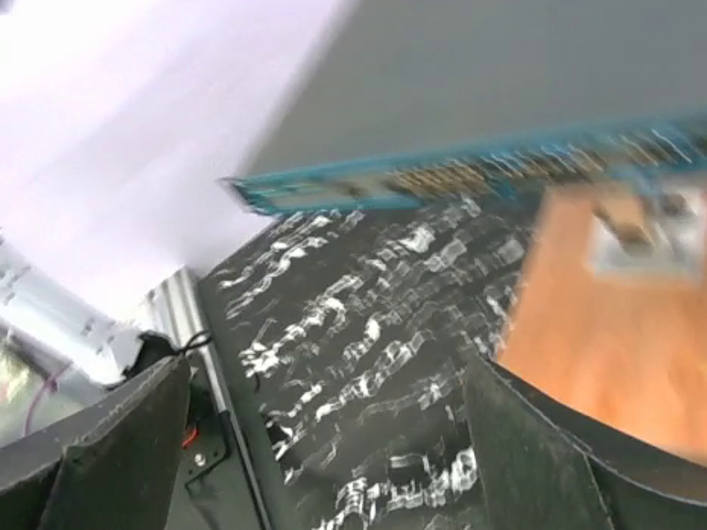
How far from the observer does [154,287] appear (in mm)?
1022

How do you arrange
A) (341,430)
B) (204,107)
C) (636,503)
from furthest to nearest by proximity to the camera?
(204,107) → (341,430) → (636,503)

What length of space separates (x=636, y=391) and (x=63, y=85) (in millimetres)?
779

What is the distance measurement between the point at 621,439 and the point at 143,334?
668 mm

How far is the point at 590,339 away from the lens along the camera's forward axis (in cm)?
57.8

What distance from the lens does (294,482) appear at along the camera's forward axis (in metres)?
0.65

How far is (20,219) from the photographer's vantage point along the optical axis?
2.858 feet

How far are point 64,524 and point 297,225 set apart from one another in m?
0.87

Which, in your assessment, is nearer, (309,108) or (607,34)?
(607,34)

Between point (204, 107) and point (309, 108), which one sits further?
point (204, 107)

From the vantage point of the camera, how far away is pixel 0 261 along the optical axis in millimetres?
571

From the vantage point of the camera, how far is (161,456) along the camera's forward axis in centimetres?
12.1

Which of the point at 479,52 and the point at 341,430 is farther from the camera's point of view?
the point at 341,430

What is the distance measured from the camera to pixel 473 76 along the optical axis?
1.307 ft

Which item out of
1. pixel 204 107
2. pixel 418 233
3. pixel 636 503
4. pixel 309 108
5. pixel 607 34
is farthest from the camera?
pixel 204 107

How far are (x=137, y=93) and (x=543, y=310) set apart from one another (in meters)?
0.62

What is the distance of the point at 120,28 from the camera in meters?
0.78

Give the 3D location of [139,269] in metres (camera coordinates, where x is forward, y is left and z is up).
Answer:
(0.992, 0.362, -0.008)

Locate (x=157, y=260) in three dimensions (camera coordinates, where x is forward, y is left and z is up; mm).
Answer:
(994, 331, 7)

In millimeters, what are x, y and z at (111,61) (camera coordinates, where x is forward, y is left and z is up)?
(801, 327, 275)

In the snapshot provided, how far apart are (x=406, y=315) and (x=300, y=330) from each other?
6.10 inches

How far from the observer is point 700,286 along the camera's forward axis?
22.05 inches

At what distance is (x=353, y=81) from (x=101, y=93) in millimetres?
492
